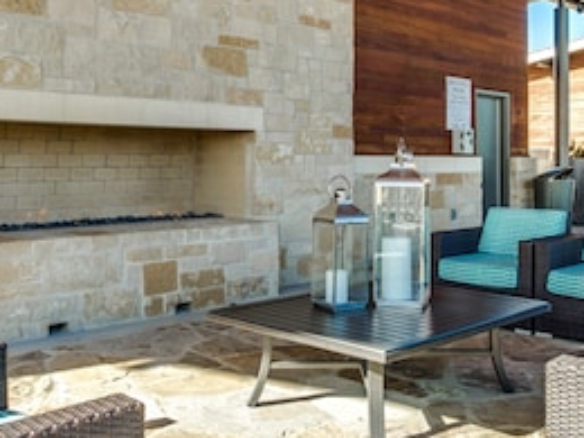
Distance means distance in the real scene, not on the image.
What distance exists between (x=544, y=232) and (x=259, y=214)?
2125 millimetres

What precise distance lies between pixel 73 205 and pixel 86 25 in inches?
52.6

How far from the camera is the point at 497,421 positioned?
119 inches

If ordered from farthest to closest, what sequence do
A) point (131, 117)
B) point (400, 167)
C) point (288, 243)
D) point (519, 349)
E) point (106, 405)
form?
point (288, 243), point (131, 117), point (519, 349), point (400, 167), point (106, 405)

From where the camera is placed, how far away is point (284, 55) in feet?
19.1

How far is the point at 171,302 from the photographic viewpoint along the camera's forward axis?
5.04m

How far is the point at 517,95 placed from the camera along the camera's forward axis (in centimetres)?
936

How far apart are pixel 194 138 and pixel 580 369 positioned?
461 centimetres

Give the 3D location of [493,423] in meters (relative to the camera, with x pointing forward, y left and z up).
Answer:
(3.00, -0.82, -0.82)

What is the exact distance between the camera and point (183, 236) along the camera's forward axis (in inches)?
199

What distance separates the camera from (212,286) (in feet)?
17.2

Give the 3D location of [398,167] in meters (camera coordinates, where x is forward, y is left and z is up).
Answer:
(3.24, -0.48, 0.23)

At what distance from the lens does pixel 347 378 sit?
362cm

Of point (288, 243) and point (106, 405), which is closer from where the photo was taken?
point (106, 405)

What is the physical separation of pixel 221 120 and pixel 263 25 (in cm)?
89

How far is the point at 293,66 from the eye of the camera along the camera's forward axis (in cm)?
588

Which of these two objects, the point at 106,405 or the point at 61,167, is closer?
the point at 106,405

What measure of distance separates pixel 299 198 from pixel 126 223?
1400mm

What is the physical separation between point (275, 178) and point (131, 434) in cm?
425

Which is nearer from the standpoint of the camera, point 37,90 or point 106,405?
point 106,405

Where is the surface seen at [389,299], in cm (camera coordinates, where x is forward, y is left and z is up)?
(328, -44, -35)

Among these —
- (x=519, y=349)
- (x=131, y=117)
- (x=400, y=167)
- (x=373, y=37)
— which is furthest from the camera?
(x=373, y=37)

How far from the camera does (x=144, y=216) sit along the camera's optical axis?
5.70m
